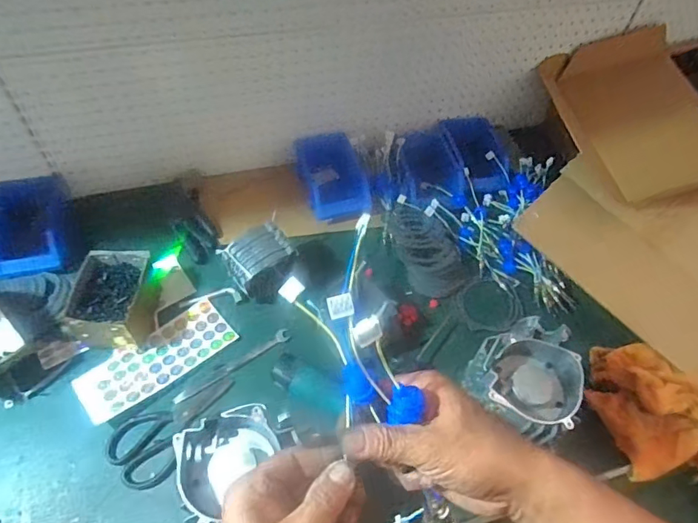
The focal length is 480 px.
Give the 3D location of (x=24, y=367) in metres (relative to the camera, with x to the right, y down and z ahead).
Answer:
(-0.525, 0.172, 0.778)

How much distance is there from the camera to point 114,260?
814 mm

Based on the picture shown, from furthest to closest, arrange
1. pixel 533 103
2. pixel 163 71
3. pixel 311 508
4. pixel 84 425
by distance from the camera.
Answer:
pixel 533 103 > pixel 163 71 > pixel 84 425 > pixel 311 508

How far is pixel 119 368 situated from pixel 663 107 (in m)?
1.174

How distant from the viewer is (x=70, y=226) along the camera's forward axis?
868 millimetres

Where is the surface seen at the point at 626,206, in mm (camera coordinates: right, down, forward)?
(552, -109, 956)

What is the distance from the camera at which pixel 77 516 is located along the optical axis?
667mm

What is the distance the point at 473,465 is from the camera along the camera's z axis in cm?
31.8

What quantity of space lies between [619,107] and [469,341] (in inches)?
25.17

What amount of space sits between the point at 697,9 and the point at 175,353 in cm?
133.8

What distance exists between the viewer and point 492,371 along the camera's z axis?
604 mm

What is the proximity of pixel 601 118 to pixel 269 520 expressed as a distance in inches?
42.64

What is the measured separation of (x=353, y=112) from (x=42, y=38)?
0.549 m

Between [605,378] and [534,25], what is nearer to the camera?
[605,378]

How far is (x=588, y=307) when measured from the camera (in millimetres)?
876

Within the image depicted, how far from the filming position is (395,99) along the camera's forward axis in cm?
100.2

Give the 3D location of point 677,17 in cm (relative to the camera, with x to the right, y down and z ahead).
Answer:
(77.2, -57.3, 113.0)

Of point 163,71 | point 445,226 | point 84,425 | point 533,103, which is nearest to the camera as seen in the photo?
point 84,425

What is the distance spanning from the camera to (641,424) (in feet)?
2.407

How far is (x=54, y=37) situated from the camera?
0.732 meters

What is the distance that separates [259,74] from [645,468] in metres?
0.912

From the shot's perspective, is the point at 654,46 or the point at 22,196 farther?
the point at 654,46

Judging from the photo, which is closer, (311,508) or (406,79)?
(311,508)
